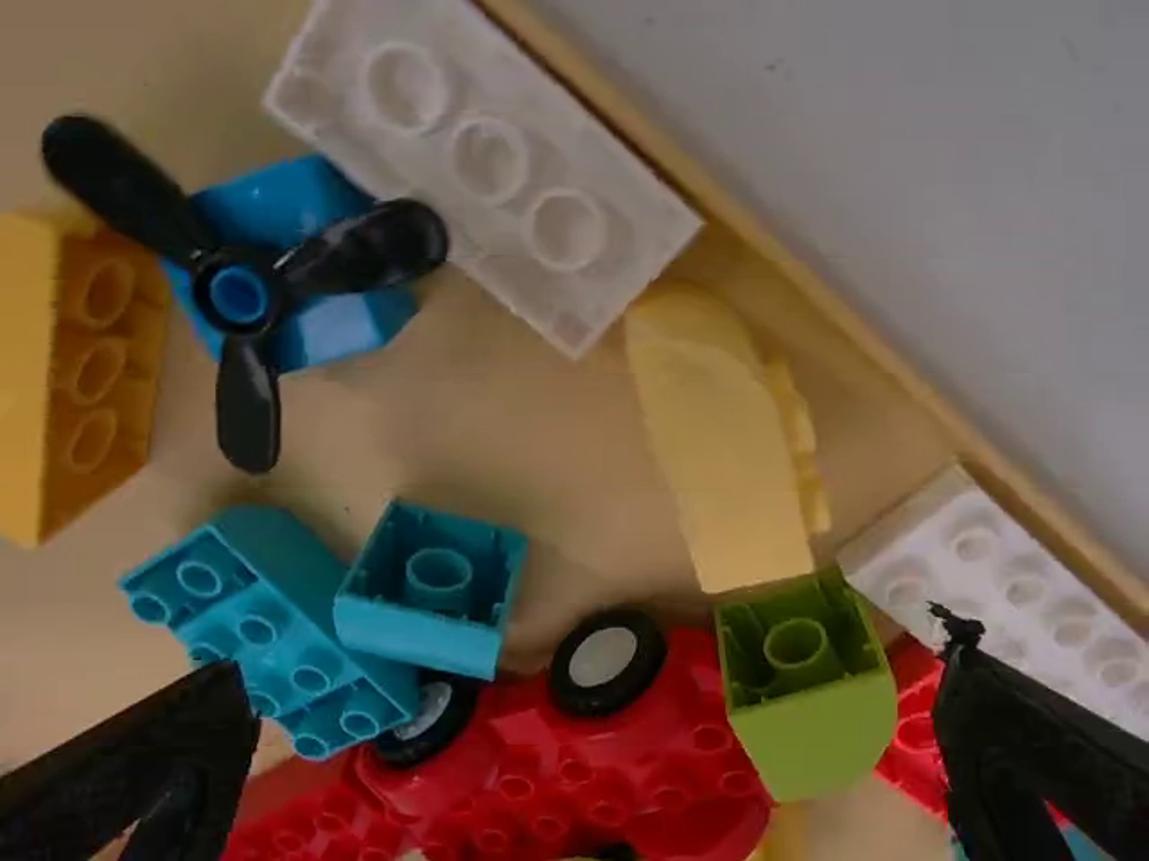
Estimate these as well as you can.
teleop here, will the blue brick seen at column 428, row 591 fit between the pads at 50 mm open?
Yes

teleop here, will the yellow block seen at column 727, row 417 fit between the pads at 10 mm open?
No

teleop here, will the wheel seen at column 607, row 659 fit between the pads at 10 mm open?
No

Given the wheel seen at column 607, row 659 and the yellow block seen at column 727, row 417, return the one farther from the camera.
wheel

